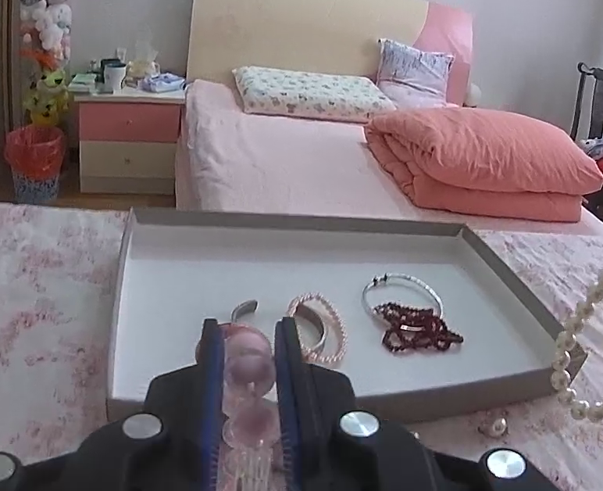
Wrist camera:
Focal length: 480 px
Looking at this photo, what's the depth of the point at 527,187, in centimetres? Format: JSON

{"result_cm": 132.9}

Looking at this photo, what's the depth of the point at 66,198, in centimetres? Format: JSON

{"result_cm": 189.5}

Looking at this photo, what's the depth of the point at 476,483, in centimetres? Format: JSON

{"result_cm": 7.0}

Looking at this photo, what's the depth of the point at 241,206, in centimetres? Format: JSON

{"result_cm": 117.4}

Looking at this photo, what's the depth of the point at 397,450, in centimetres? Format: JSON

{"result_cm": 7.4}

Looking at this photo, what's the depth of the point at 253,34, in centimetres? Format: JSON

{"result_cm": 207.3}

